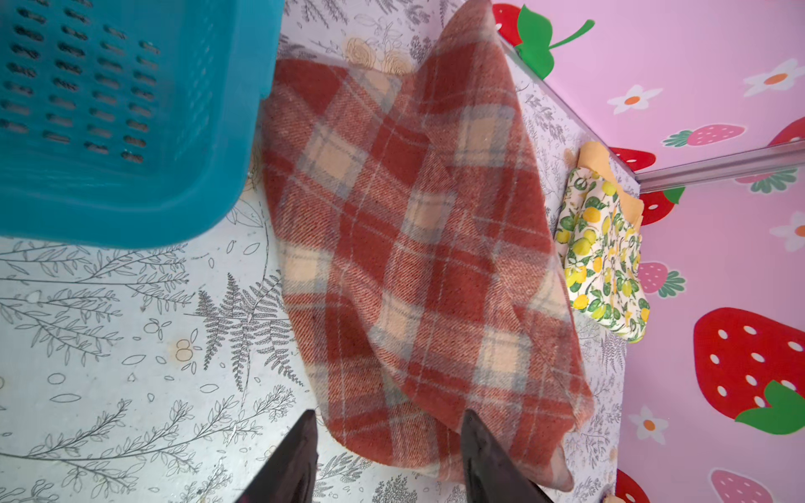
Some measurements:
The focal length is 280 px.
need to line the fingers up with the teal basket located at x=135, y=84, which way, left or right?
left

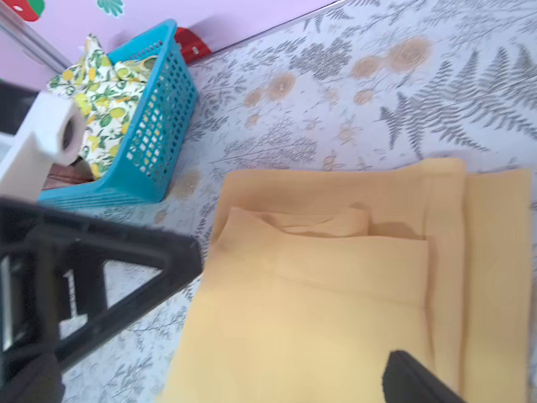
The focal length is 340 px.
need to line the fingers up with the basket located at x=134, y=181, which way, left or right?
left

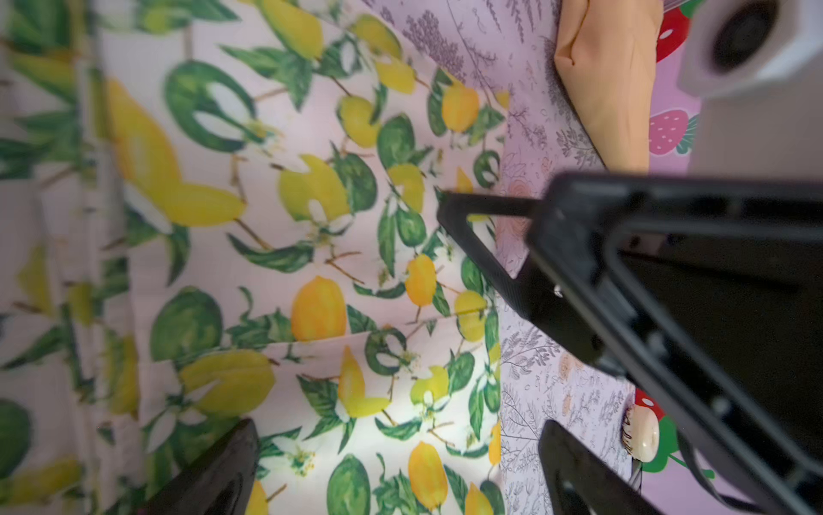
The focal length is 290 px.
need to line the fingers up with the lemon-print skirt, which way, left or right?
left

